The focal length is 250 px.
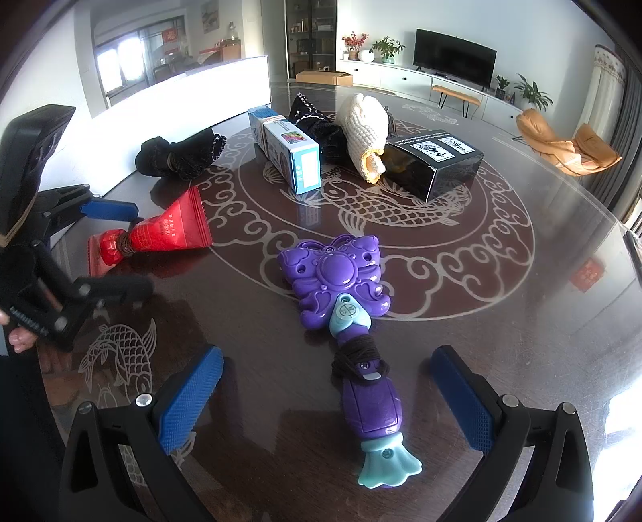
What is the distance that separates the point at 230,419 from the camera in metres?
0.10

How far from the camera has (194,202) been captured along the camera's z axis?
0.15m

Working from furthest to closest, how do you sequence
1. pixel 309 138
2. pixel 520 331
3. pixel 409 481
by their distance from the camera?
1. pixel 309 138
2. pixel 520 331
3. pixel 409 481

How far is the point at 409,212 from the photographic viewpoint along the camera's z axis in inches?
7.22

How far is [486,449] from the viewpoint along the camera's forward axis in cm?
5.1

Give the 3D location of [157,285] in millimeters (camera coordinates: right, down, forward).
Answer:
(-117, 6, 145)

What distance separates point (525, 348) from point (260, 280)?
6.89 inches

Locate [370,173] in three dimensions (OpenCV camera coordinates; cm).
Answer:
(3.8, -8.7, 19.5)

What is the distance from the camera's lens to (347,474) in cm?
8.5

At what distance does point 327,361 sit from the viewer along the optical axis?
0.12 meters

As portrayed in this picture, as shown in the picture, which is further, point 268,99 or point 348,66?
point 348,66

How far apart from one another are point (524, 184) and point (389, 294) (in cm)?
28.0

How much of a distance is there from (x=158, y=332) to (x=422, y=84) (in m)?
2.94

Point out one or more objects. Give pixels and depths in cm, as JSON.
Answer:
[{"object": "yellow cuff", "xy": [363, 129], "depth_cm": 18.0}]

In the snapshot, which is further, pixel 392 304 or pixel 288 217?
pixel 288 217

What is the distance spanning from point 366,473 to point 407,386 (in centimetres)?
4.9

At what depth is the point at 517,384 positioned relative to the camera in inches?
4.03

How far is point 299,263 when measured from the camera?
131 mm
